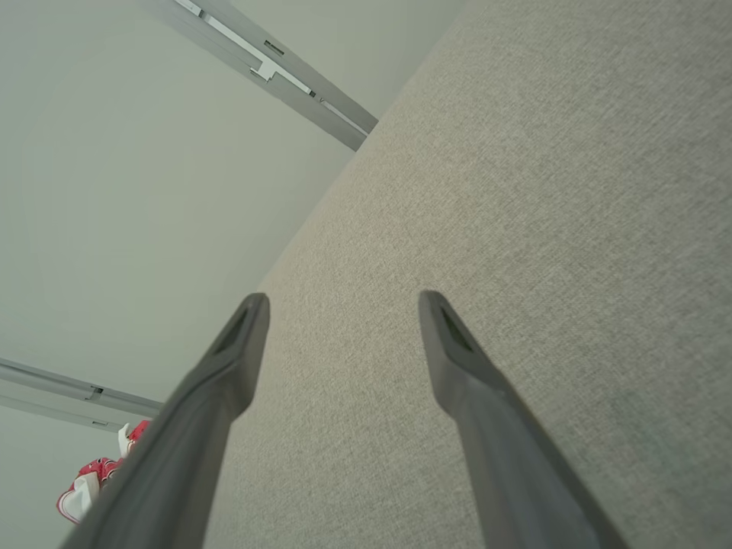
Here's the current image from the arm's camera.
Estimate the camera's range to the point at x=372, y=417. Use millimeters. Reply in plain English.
Its depth is about 222 mm.
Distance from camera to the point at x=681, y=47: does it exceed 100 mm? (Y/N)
Y
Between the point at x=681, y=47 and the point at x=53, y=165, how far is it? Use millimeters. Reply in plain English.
Around 910 mm, point to point.
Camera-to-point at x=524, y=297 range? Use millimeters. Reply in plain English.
The point at x=524, y=297 sits about 178 mm away.
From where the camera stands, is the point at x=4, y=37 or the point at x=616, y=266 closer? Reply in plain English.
The point at x=616, y=266, it seems.
